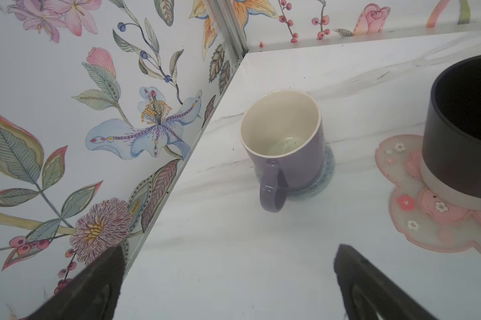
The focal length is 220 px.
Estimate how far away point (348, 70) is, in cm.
35.7
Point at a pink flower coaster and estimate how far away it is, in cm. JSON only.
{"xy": [440, 226], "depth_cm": 20.3}
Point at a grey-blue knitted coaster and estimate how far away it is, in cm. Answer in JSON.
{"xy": [306, 193], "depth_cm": 26.9}
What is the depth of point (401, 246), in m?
0.206
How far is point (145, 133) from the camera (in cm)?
37.7
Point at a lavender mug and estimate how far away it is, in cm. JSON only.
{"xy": [280, 126], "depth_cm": 29.0}
